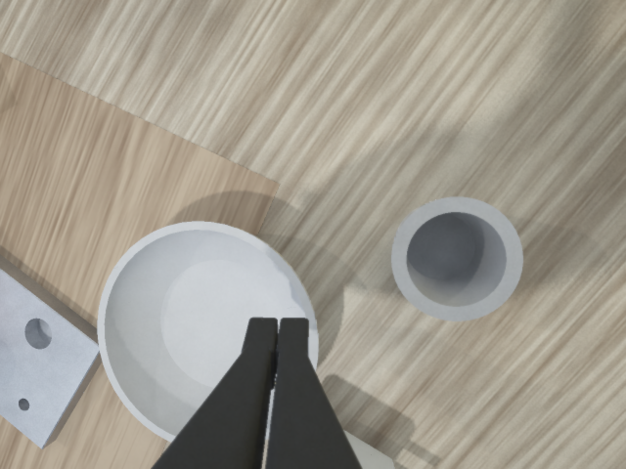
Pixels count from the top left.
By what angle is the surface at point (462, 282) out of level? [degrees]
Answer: 88
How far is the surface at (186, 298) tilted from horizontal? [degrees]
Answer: 0
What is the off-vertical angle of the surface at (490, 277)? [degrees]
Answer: 2
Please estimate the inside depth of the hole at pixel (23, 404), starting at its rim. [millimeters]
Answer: 4
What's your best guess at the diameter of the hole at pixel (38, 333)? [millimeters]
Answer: 16
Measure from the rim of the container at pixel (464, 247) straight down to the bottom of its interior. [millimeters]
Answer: 38
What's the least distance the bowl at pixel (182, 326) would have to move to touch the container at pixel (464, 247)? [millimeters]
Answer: 34
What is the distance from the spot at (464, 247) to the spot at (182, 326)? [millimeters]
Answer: 128
